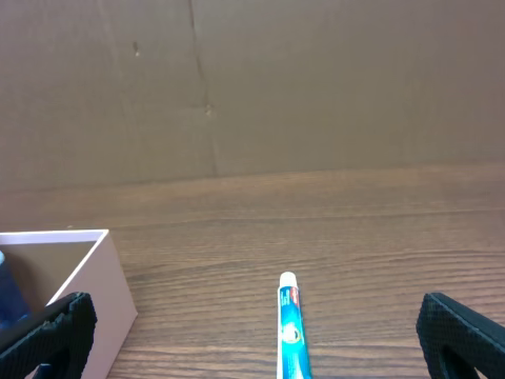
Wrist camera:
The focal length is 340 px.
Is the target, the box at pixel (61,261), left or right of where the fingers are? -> left
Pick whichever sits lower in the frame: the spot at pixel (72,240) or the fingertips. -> the fingertips
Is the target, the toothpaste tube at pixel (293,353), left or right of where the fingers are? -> right
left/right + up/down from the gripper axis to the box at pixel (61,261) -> left by 18.3 centimeters; down by 12.8 centimeters
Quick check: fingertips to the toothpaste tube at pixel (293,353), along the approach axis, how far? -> 12.2 centimeters
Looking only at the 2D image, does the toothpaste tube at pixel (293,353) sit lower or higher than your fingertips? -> lower
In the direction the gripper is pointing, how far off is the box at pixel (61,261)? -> 19.3 centimeters
